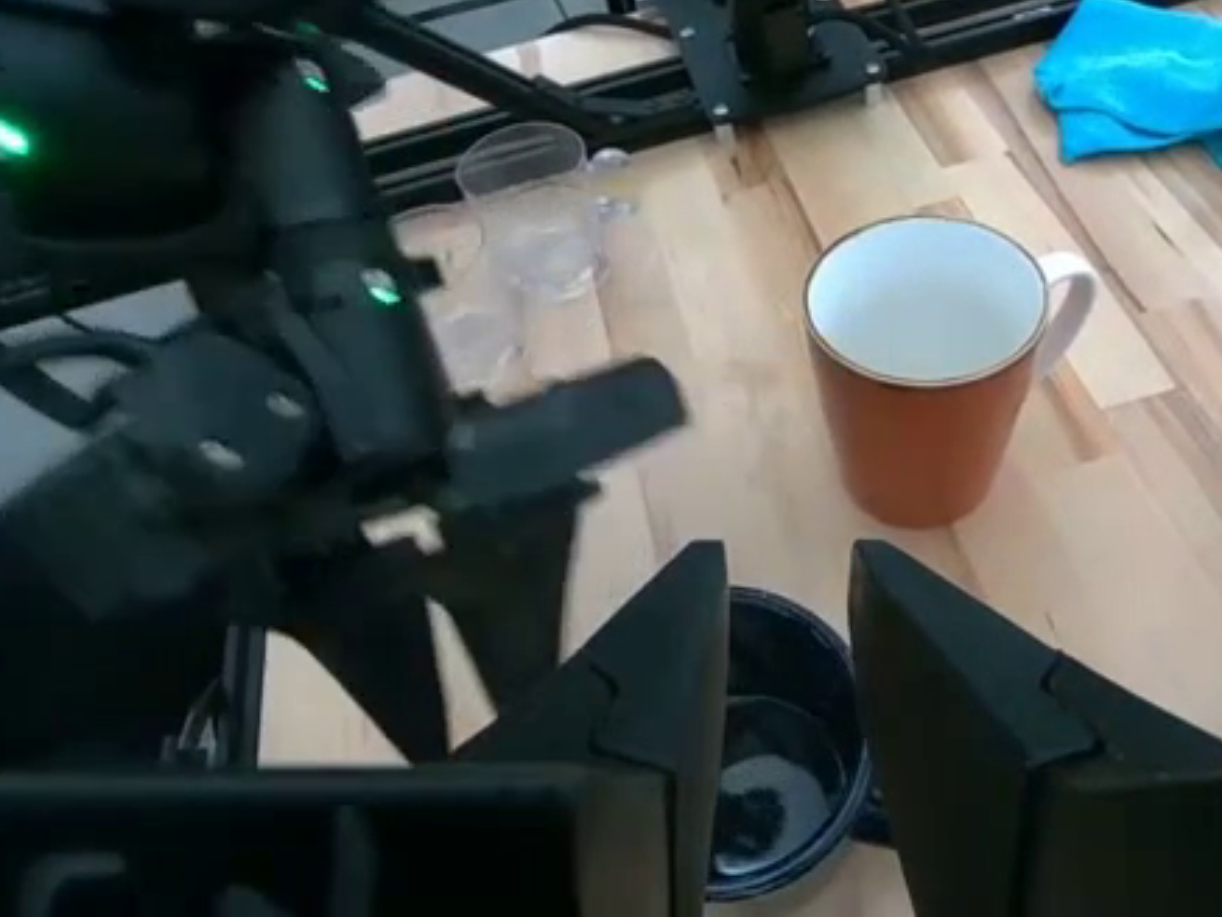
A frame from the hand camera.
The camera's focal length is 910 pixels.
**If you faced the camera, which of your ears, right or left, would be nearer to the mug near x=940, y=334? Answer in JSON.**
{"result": "left"}

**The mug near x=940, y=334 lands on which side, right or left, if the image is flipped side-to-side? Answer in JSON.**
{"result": "left"}

